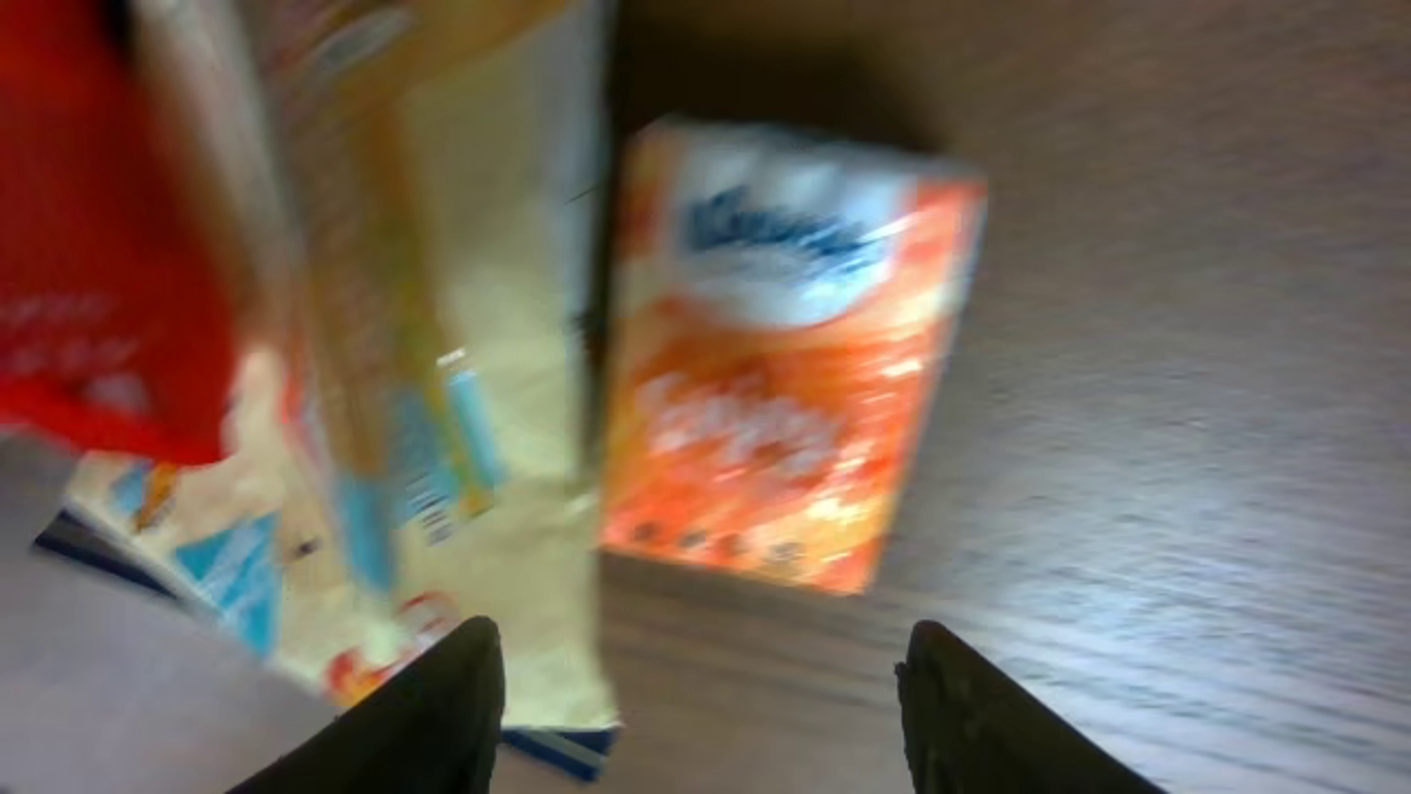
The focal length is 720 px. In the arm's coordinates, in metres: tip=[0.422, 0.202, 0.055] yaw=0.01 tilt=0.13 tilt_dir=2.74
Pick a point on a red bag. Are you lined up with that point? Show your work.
Red bag: at (115, 312)
Going straight down, the gripper lands at: (722, 526)
Offset right in the picture ≈ -0.095 m
Offset up in the picture ≈ 0.038 m
Picture right, in the arm's axes = (cos(yaw), sin(yaw)) = (cos(0.01), sin(0.01)) = (1.000, 0.010)
Picture up, in the arm's axes = (-sin(yaw), cos(yaw)) = (-0.010, 1.000)
Move = offset right * picture right + offset up * picture up = -0.095 * (1.000, 0.010) + 0.038 * (-0.010, 1.000) = (-0.095, 0.037) m
New position = tip + move = (0.422, 0.202) + (-0.095, 0.037) = (0.327, 0.239) m
Length of the move = sqrt((-0.095)^2 + 0.037^2) = 0.102 m
Lined up (within 0.02 m)? 0.102 >= 0.02, so no
